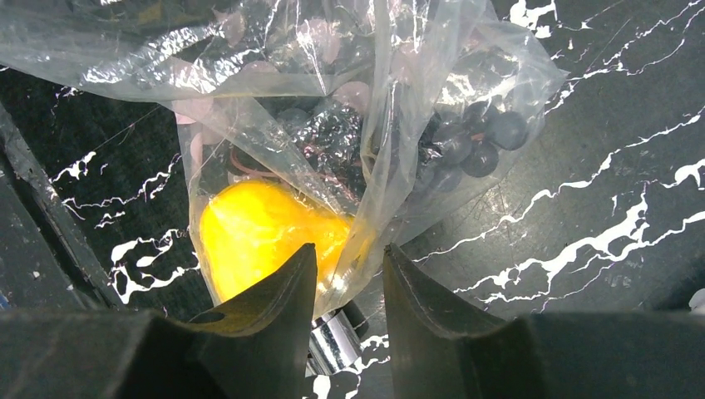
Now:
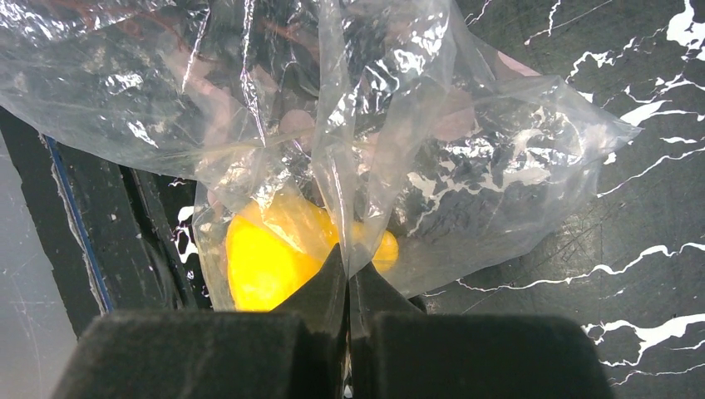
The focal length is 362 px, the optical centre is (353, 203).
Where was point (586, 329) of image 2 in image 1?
[505, 273]
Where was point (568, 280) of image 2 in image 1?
[483, 235]
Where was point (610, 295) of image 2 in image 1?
[517, 240]
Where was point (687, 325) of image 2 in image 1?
[577, 250]
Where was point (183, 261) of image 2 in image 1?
[125, 302]
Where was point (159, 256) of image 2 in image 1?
[96, 303]
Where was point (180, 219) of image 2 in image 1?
[115, 260]
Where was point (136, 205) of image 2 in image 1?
[62, 256]
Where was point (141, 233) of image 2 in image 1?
[72, 284]
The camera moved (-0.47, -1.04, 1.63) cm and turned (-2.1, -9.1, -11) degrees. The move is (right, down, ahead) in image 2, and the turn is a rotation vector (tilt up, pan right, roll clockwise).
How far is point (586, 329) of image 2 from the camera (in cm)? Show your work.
Same point in image 1: (505, 273)
Lens distortion: small
With the camera's turn undone = (505, 273) rotated by (2.1, 9.1, 11) degrees = (559, 300)
Parallax in y = 300 - 329 = -29 px
Pixels from centre = 300 - 203 = 97 px
Depth = (focal length * move down - pixels from centre * move ahead) / parallax = (362 * (-1.04) - 97 * 1.63) / (-29) = (-376.48 - 158.11) / (-29) = -534.59 / (-29) = 18.4 cm
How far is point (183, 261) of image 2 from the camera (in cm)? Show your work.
Same point in image 1: (125, 302)
Lens distortion: small
With the camera's turn undone = (125, 302) rotated by (2.1, 9.1, 11) degrees = (188, 244)
Parallax in y = 244 - 261 = -17 px
Pixels from centre = 244 - 203 = 41 px
Depth = (focal length * move down - pixels from centre * move ahead) / parallax = (362 * (-1.04) - 41 * 1.63) / (-17) = (-376.48 - 66.83) / (-17) = -443.31 / (-17) = 26.1 cm
